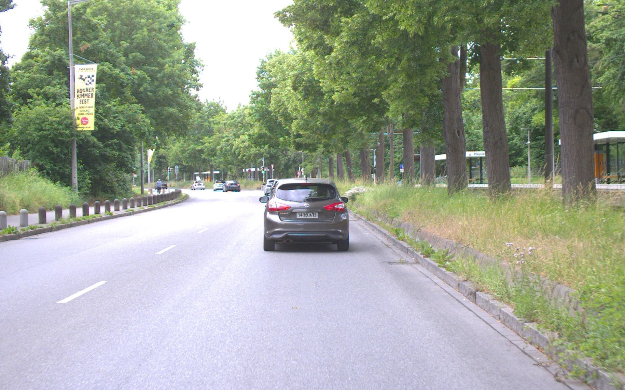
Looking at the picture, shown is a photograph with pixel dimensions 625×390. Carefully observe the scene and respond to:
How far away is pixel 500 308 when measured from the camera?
484 inches

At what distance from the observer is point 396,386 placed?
8.13m

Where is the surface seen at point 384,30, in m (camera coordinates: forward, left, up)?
(24.69, -1.65, 3.53)

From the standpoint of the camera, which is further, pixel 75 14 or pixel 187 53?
pixel 187 53

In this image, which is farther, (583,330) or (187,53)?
(187,53)

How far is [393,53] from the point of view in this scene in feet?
83.6

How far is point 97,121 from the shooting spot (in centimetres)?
6020

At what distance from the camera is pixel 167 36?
3149 inches

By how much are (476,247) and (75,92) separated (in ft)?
161

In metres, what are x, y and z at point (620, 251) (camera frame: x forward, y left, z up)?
(12.35, -3.44, -0.66)

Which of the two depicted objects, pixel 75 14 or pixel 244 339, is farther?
pixel 75 14

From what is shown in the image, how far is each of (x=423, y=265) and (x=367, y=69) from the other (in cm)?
1166

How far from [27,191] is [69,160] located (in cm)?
1172

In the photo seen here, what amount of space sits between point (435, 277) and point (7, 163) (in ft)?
125

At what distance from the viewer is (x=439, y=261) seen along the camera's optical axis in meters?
18.5

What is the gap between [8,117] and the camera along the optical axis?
42157 millimetres

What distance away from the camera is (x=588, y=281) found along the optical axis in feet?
35.0

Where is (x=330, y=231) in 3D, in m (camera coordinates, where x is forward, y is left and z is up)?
(21.88, -0.40, -0.78)

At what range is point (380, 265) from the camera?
64.0 feet

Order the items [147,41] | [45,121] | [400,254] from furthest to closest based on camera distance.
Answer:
1. [147,41]
2. [45,121]
3. [400,254]

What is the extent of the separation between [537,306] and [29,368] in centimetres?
475

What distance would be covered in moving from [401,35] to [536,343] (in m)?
17.4

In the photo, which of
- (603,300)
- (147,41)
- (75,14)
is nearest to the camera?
(603,300)
